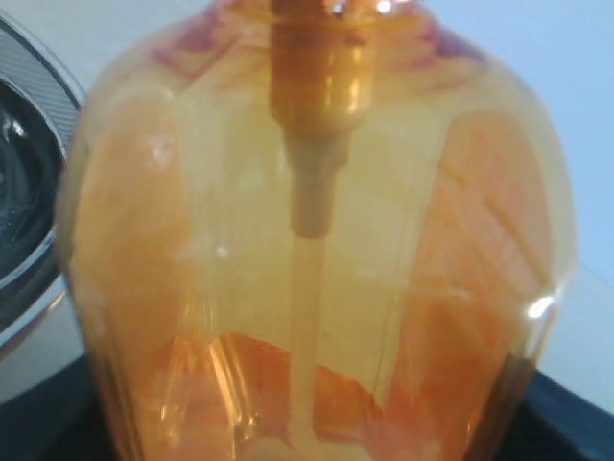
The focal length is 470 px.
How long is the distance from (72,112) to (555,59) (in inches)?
18.42

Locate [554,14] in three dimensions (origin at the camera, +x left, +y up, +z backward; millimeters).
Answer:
(-245, 192, -469)

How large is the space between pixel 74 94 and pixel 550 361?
440 millimetres

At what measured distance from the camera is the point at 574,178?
21.94 inches

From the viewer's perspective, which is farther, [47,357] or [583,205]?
[583,205]

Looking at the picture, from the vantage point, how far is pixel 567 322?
1.669 ft

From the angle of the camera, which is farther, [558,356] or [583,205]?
[583,205]

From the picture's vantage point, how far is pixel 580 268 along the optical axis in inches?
24.15

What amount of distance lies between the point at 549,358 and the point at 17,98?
18.07 inches

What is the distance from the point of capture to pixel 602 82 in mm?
493

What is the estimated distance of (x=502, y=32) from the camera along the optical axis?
489 mm

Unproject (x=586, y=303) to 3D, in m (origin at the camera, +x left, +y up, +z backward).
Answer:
(-0.332, -0.111, -0.565)

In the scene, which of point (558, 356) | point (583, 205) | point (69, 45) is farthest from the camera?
point (583, 205)

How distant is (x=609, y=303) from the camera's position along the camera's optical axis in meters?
0.604

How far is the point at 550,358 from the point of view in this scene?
17.37 inches

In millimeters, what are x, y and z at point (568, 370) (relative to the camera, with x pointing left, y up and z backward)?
(-245, -149, -445)

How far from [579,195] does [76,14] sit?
0.559 meters

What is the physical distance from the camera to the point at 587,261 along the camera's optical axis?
2.017 feet

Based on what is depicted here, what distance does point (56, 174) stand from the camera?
0.218 m

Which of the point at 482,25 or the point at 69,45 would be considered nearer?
the point at 69,45

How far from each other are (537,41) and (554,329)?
29.3cm

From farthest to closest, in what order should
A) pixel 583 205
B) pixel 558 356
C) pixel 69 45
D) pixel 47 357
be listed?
pixel 583 205 → pixel 558 356 → pixel 69 45 → pixel 47 357

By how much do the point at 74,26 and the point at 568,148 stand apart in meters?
0.511
